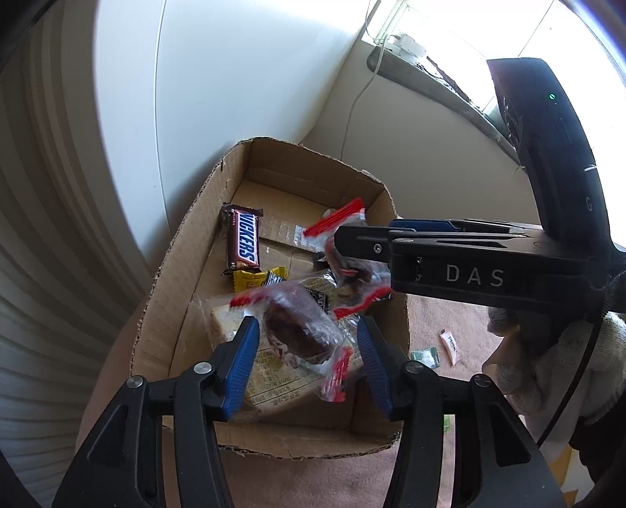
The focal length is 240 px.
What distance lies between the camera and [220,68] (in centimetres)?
12.2

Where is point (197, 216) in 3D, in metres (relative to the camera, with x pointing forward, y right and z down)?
(0.165, -0.082, -0.032)

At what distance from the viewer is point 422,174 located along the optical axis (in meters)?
0.65

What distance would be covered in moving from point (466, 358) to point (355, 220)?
24.9cm

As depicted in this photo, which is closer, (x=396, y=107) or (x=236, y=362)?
(x=236, y=362)

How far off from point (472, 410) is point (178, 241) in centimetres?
17.3

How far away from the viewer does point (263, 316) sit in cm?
15.1

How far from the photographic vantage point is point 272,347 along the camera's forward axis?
14.8 cm

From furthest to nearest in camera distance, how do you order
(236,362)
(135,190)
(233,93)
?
(233,93)
(135,190)
(236,362)

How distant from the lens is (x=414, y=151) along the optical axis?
609 millimetres

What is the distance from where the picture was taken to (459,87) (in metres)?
0.65

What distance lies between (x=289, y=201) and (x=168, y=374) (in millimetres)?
214

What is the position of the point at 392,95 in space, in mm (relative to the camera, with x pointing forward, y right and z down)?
(507, 225, -440)

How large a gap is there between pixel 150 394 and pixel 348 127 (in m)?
0.73

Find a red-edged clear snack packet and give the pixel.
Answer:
[301,332]

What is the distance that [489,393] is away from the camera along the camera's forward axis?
52 millimetres

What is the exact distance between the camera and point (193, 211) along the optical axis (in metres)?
0.16

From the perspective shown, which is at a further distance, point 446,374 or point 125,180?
point 446,374
